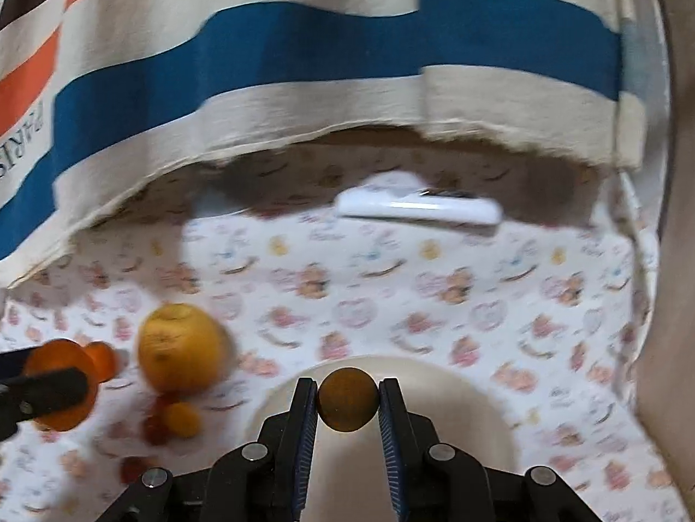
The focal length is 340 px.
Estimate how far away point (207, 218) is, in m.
0.30
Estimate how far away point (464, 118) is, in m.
0.19
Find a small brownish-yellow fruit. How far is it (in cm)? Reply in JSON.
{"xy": [349, 392], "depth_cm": 11.4}
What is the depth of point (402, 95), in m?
0.27
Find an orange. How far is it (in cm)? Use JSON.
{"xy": [103, 357], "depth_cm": 28.6}
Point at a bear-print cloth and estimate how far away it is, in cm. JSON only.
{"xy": [537, 310], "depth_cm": 30.1}
